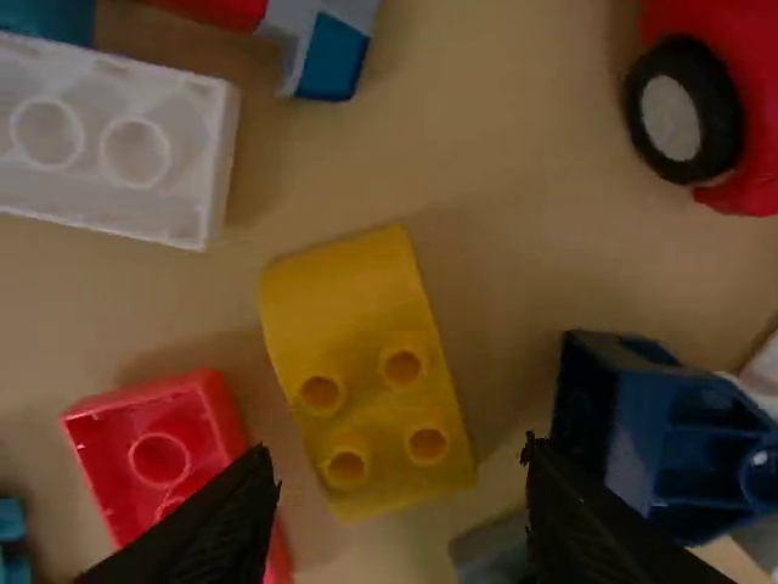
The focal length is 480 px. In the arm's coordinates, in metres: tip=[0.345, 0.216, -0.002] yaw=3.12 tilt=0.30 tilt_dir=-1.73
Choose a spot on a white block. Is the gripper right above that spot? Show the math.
White block: pixel (111, 139)
Where the gripper would land: (401, 460)
Offset right in the image ≈ -0.053 m
Offset up in the image ≈ 0.065 m
Image right, in the arm's axes = (cos(yaw), sin(yaw)) = (cos(3.12), sin(3.12)) = (-1.000, 0.022)
Image up, in the arm's axes = (-sin(yaw), cos(yaw)) = (-0.022, -1.000)
Move = offset right × image right + offset up × image up = -0.053 × (-1.000, 0.022) + 0.065 × (-0.022, -1.000) = (0.052, -0.066) m
Goal = tip + move = (0.345, 0.216) + (0.052, -0.066) = (0.397, 0.150) m
Length of the move = √(0.052² + (-0.066)²) = 0.084 m
Lined up (within 0.02 m)? 0.084 ≥ 0.02, so no
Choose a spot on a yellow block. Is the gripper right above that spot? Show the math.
Yellow block: pixel (366, 366)
Where the gripper would land: (401, 460)
Offset right in the image ≈ -0.006 m
Offset up in the image ≈ 0.020 m
Image right, in the arm's axes = (cos(yaw), sin(yaw)) = (cos(3.12), sin(3.12)) = (-1.000, 0.022)
Image up, in the arm's axes = (-sin(yaw), cos(yaw)) = (-0.022, -1.000)
Move = offset right × image right + offset up × image up = -0.006 × (-1.000, 0.022) + 0.020 × (-0.022, -1.000) = (0.006, -0.020) m
Goal = tip + move = (0.345, 0.216) + (0.006, -0.020) = (0.351, 0.196) m
Length of the move = √(0.006² + (-0.020)²) = 0.021 m
Lined up (within 0.02 m)? 0.021 ≥ 0.02, so no
